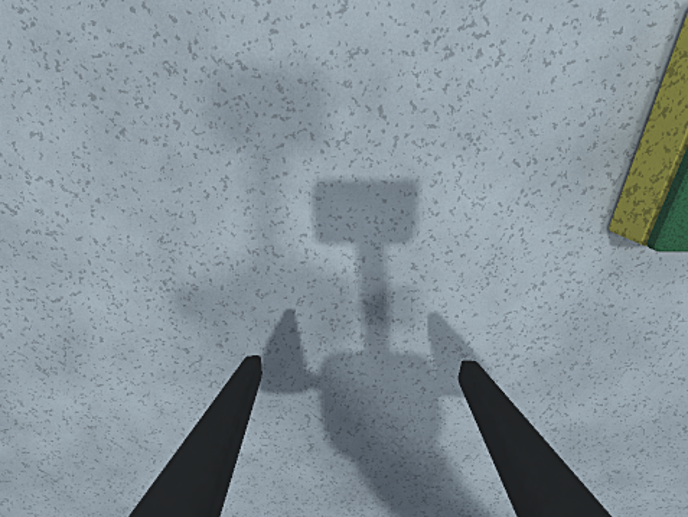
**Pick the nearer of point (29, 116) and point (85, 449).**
Point (29, 116) is the nearer one.

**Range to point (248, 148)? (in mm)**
Maybe 160 millimeters.

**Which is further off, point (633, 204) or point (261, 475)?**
Point (261, 475), it's more distant.

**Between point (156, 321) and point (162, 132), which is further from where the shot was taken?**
Point (156, 321), I'd say.

